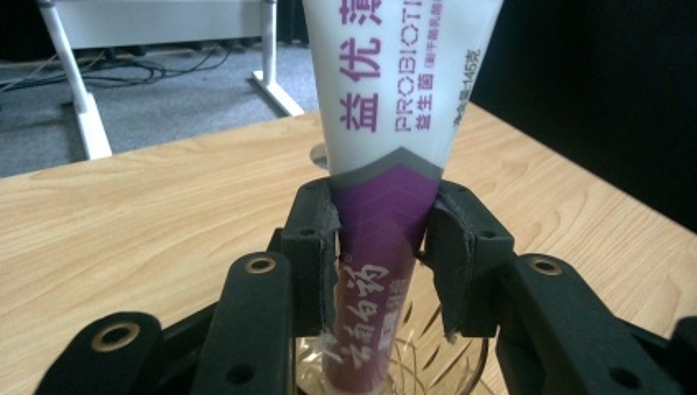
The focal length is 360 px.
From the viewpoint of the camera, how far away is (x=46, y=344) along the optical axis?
18.8 centimetres

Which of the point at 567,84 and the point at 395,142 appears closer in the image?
the point at 395,142

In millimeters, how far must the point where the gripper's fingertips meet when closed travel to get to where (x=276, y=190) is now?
205

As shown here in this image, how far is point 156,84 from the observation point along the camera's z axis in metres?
1.60

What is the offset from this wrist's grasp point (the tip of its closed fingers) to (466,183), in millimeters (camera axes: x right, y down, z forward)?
(106, -22, 238)

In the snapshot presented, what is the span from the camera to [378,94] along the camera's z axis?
76mm

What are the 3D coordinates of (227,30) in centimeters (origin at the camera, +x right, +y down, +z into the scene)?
(-49.0, -67.8, 144.0)

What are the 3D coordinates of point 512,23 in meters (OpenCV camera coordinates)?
(0.545, -0.580, 1.183)

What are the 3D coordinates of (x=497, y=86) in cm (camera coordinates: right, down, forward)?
(53.9, -40.4, 128.9)

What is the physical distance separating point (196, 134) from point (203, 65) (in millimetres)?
639

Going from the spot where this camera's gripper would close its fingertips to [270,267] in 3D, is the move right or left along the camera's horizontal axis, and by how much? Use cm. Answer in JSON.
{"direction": "left", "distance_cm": 2.5}

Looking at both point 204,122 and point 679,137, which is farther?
point 204,122

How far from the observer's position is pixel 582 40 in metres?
1.03

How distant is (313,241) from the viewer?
7.4 centimetres

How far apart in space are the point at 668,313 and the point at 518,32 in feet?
3.78

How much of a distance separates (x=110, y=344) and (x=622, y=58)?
1257mm

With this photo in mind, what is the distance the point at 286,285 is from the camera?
0.07m

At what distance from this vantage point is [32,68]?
1.55 m

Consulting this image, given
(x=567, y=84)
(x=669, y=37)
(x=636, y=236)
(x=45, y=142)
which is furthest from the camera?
(x=45, y=142)

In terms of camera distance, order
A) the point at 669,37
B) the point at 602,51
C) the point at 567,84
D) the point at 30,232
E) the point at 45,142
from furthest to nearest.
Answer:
the point at 45,142 → the point at 567,84 → the point at 602,51 → the point at 669,37 → the point at 30,232

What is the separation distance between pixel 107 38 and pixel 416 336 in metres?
1.50

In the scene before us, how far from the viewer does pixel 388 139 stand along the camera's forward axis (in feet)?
0.27

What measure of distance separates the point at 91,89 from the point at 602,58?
186.9cm

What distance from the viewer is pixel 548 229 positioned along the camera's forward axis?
0.32m

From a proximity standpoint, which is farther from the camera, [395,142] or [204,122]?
[204,122]

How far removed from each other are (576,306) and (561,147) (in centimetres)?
128.7

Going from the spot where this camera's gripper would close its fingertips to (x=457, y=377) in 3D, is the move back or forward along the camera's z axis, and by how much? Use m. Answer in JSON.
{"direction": "forward", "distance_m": 0.090}
